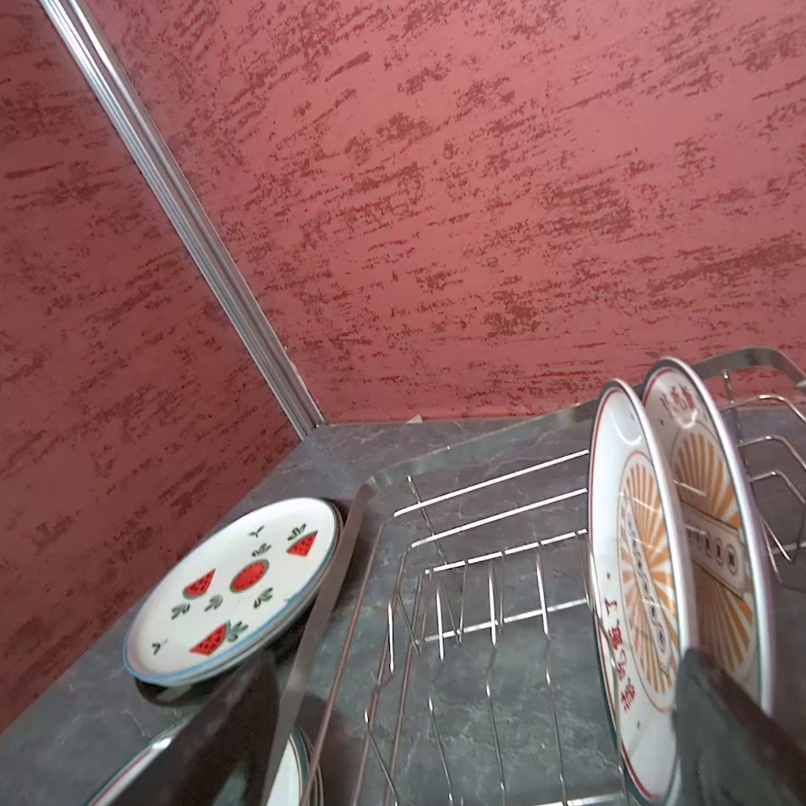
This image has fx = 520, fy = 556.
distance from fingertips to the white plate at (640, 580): 20 centimetres
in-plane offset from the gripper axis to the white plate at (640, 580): right: 9 centimetres and down: 11 centimetres
